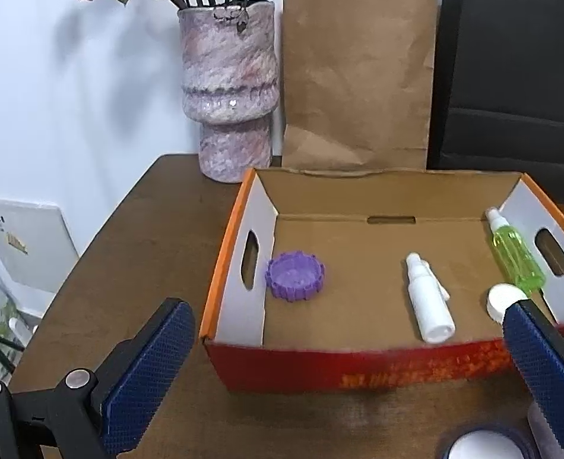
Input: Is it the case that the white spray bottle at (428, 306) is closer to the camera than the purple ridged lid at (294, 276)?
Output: Yep.
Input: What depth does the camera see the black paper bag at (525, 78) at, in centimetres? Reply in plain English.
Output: The depth of the black paper bag at (525, 78) is 34.9 cm.
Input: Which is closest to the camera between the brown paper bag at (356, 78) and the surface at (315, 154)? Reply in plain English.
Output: Of the brown paper bag at (356, 78) and the surface at (315, 154), the lower depth value goes to the brown paper bag at (356, 78).
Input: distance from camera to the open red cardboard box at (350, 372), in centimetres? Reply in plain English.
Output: The camera's distance to the open red cardboard box at (350, 372) comes out to 23.0 cm.
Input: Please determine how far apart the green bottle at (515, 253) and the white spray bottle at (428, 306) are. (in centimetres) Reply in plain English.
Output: The 3D distance between the green bottle at (515, 253) and the white spray bottle at (428, 306) comes to 13.0 cm.
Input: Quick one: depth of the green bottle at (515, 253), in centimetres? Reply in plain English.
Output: The green bottle at (515, 253) is at a depth of 32.2 cm.
